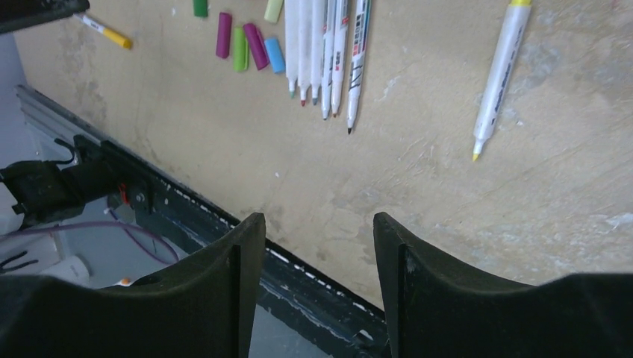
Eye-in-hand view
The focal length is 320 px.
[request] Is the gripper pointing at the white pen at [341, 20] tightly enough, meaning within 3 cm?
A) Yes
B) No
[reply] A) Yes
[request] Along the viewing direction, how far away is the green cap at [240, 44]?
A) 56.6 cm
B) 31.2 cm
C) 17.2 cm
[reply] B) 31.2 cm
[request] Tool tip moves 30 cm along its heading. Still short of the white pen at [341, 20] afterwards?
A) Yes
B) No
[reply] B) No
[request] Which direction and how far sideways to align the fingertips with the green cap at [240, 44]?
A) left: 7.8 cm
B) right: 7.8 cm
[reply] A) left: 7.8 cm
